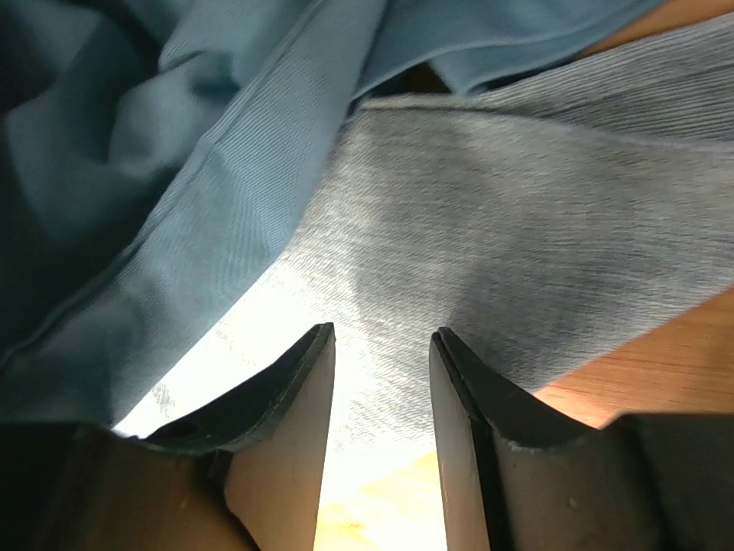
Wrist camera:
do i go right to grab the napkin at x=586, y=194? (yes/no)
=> yes
